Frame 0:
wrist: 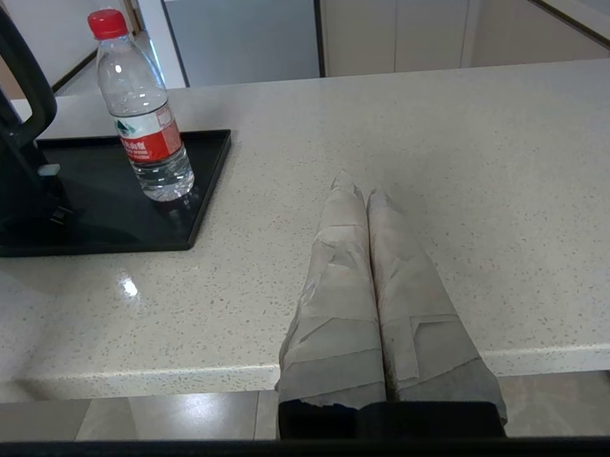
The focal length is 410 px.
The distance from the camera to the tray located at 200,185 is 20.1 inches.
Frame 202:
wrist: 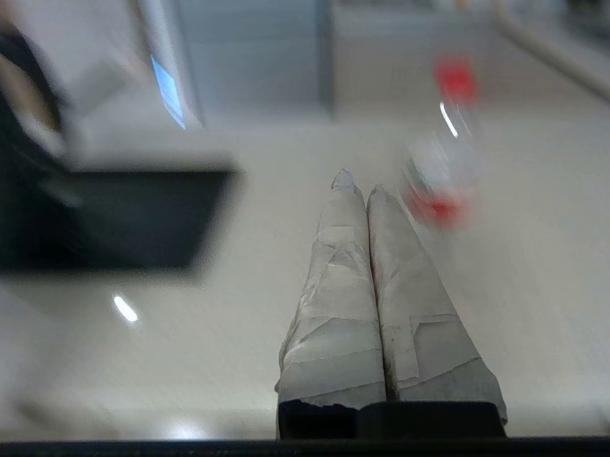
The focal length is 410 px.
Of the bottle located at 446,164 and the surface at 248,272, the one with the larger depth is the surface at 248,272.
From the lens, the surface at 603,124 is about 27.0 inches away.
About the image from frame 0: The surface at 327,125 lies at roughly 23.1 inches from the camera.
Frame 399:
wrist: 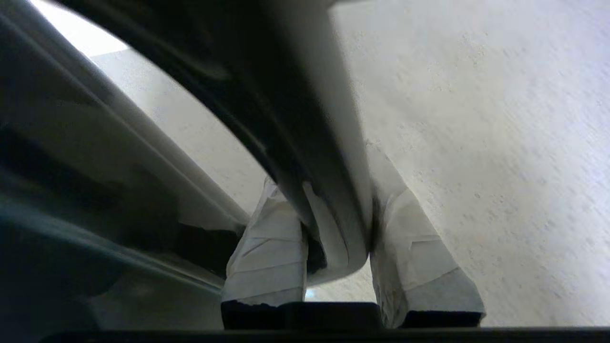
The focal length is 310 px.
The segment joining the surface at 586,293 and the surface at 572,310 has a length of 0.5 inches.
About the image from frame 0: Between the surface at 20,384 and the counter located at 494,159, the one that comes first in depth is the surface at 20,384.
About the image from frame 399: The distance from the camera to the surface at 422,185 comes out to 8.8 inches.
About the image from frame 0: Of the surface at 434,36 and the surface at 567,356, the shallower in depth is the surface at 567,356.
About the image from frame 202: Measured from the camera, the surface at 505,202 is 20.1 inches away.
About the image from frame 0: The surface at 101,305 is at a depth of 15.2 inches.
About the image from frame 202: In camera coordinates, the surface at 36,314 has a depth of 16.0 inches.
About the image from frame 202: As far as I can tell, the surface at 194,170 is 23.2 inches from the camera.
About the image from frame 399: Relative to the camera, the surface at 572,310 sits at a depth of 7.0 inches.
